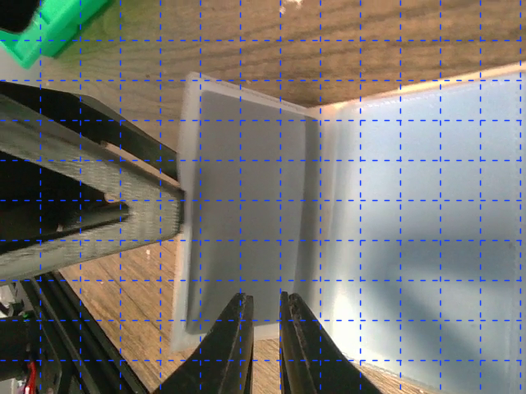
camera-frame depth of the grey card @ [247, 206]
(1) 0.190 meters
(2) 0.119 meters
(2) 0.119 meters

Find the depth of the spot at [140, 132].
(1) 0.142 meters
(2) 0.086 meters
(1) 0.142 meters

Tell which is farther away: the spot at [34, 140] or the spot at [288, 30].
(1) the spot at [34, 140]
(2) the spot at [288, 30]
(2) the spot at [288, 30]

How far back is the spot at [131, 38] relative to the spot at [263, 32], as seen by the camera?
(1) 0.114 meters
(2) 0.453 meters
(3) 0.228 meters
(1) 0.114 meters

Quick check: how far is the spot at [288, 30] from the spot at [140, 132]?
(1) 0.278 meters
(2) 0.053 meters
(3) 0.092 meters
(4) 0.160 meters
(3) 0.092 meters

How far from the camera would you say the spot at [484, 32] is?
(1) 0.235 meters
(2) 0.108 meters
(2) 0.108 meters

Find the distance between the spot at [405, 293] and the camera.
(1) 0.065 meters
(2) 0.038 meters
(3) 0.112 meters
(3) 0.112 meters

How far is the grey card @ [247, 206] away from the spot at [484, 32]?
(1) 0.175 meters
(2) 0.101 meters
(2) 0.101 meters

